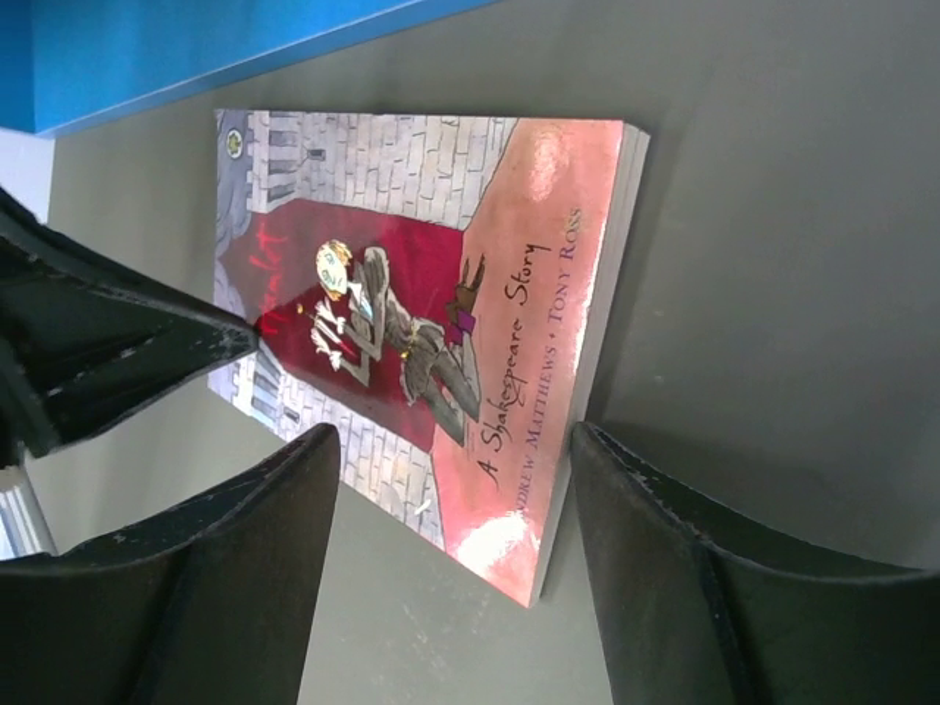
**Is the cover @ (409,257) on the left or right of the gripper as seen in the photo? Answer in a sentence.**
To grasp the cover @ (409,257), the jaws have to slide left.

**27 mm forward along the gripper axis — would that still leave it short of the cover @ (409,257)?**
Yes

